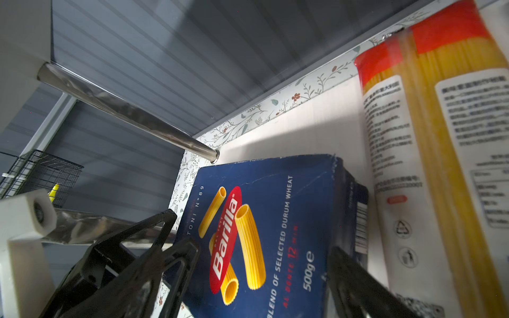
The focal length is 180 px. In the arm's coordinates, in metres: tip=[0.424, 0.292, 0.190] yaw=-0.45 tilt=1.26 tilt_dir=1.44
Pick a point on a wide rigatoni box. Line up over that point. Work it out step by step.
Wide rigatoni box: pixel (269, 212)
Where the gripper would land: (283, 264)
Offset right in the picture ≈ -0.008 m
Offset up in the picture ≈ 0.034 m
Picture right, in the arm's axes = (cos(yaw), sin(yaw)) = (cos(-0.45), sin(-0.45)) = (0.900, -0.435)
Picture up, in the arm's axes = (-sin(yaw), cos(yaw)) = (0.435, 0.900)
Move = offset right × picture right + offset up × picture up = -0.008 × (0.900, -0.435) + 0.034 × (0.435, 0.900) = (0.008, 0.034) m
Target = tip + move = (0.424, 0.292) + (0.008, 0.034) = (0.432, 0.326) m
Distance to move = √(0.008² + 0.034²) = 0.035 m
Lined up before the move (within 0.02 m)? 0.035 ≥ 0.02, so no
